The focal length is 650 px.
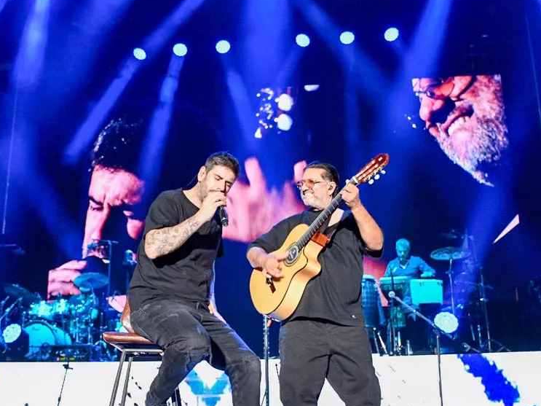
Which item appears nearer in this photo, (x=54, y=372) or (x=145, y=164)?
(x=54, y=372)

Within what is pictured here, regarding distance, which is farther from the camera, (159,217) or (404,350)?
(404,350)

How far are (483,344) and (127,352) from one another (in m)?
6.68

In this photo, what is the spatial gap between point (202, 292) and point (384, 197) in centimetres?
692

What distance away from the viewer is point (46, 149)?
10.4 meters

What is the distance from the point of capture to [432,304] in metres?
8.80

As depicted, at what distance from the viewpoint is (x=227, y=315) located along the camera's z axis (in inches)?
380

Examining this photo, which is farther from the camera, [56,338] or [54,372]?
[56,338]

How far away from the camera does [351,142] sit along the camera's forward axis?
9.83 meters

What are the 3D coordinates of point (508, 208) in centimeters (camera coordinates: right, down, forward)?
(342, 9, 936)

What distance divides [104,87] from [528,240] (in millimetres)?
6870

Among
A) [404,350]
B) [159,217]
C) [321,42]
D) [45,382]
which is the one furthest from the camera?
[321,42]

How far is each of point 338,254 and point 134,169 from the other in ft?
24.7

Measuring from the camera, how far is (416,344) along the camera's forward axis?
8.61 metres

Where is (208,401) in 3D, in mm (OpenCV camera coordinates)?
(-578, 1849, 5938)

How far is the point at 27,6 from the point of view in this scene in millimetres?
9116

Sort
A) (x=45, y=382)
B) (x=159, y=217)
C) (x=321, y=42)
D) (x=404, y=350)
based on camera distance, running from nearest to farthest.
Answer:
(x=159, y=217)
(x=45, y=382)
(x=404, y=350)
(x=321, y=42)

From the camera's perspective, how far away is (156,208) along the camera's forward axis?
116 inches

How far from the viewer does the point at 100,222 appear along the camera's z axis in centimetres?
1018

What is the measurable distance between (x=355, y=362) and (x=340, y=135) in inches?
277

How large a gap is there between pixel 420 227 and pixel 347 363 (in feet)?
21.9

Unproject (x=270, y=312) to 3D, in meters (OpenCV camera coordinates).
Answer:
(0.00, 0.55, 3.20)

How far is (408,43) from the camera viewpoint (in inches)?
381
